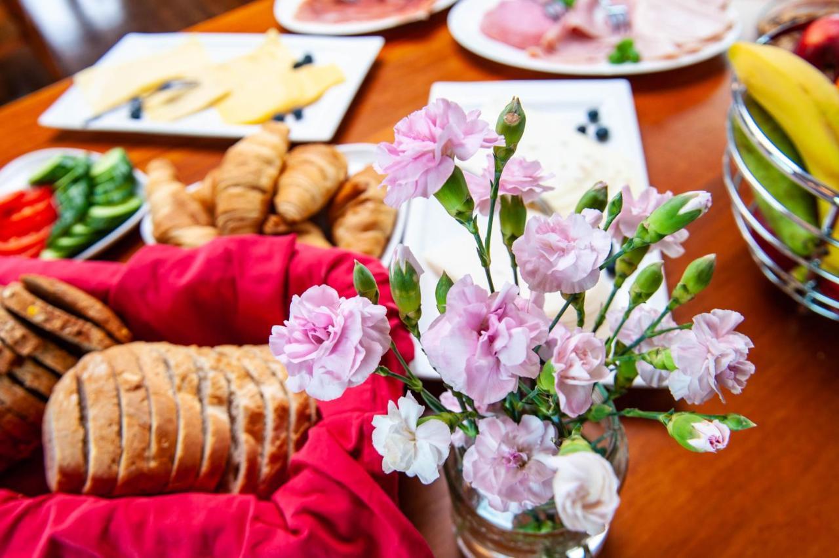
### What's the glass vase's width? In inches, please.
3.7 inches.

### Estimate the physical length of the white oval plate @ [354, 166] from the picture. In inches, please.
9.7 inches.

